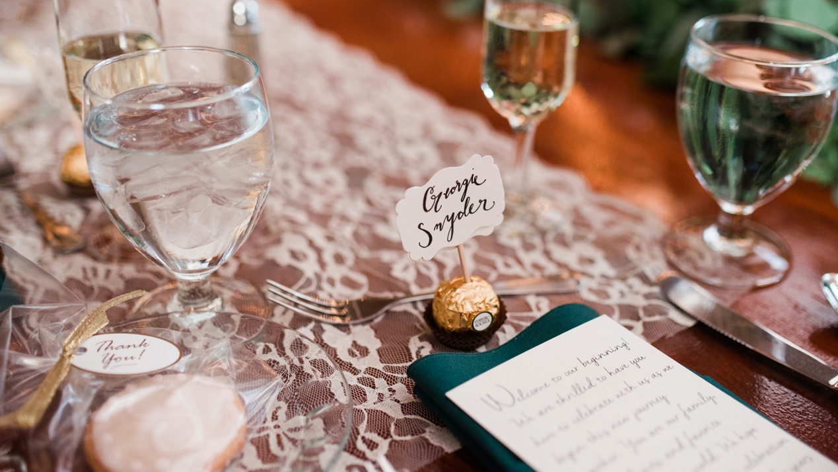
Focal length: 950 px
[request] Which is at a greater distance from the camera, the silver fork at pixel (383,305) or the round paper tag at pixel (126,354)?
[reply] The silver fork.
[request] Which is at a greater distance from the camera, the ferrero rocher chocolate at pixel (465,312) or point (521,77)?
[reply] Point (521,77).
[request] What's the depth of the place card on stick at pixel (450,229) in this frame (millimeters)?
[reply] It's 443 mm away.
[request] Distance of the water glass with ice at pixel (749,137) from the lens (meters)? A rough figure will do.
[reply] Maybe 0.49 m.
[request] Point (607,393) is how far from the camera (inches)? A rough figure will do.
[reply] Approximately 16 in.
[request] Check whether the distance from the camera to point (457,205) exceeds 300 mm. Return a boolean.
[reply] True
